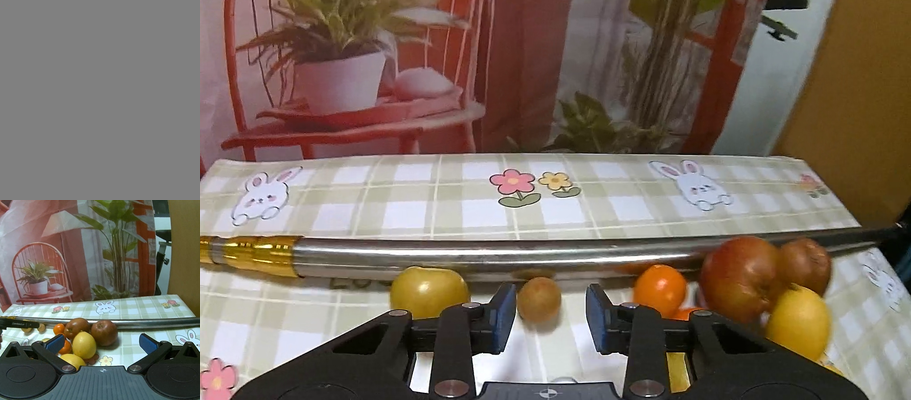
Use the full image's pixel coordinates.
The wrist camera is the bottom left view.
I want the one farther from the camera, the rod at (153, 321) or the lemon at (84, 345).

The rod

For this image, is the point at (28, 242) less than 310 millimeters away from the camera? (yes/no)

No

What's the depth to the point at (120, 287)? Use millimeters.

660 millimeters

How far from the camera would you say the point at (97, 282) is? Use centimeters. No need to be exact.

66 centimeters

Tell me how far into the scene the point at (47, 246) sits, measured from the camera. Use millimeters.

543 millimeters

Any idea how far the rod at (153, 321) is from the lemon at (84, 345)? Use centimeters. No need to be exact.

19 centimeters

